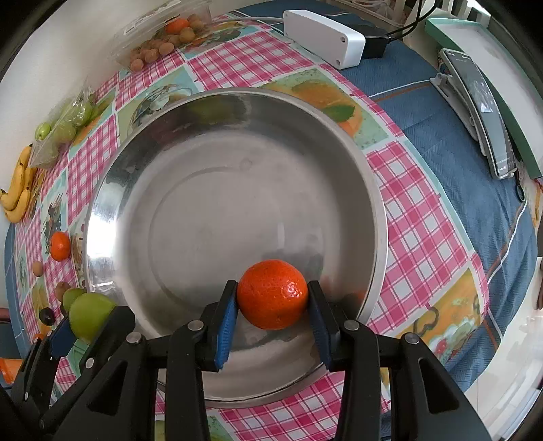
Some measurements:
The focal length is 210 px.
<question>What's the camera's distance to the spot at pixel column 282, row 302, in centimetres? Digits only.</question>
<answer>10.2</answer>
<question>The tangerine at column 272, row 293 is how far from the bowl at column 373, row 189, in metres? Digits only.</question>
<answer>0.082</answer>
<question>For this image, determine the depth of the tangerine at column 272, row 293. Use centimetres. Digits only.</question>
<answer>10.2</answer>
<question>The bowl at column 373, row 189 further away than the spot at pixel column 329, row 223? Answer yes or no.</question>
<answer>No.</answer>
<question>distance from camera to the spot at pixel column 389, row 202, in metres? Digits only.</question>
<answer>0.140</answer>
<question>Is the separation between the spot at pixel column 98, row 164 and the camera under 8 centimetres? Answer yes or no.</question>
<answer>No.</answer>
